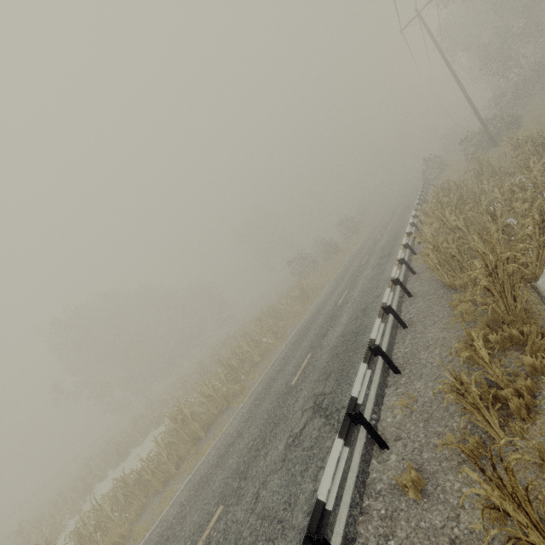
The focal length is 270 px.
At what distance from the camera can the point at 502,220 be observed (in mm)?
7691

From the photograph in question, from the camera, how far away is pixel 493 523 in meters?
3.17

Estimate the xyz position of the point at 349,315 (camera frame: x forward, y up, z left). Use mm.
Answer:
(11867, -1873, -3356)

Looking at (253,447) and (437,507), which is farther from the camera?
(253,447)

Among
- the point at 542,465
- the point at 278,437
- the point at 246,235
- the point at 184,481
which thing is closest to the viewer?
the point at 542,465

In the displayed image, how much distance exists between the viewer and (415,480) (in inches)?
159

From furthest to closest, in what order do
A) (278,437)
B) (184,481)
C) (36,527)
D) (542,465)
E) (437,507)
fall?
(36,527) > (184,481) > (278,437) > (437,507) > (542,465)

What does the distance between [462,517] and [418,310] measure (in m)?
5.99

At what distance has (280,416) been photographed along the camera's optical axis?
27.4 ft

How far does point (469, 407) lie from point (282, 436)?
500cm

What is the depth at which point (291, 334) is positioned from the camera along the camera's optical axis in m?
17.3

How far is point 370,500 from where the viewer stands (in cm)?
441

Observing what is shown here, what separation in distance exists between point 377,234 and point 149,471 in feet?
77.4

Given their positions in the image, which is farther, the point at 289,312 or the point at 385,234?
the point at 289,312

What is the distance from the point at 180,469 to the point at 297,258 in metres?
29.1

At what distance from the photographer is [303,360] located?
11.0m

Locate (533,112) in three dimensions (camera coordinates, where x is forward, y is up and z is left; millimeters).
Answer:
(22875, 13403, -21910)

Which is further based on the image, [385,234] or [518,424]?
[385,234]
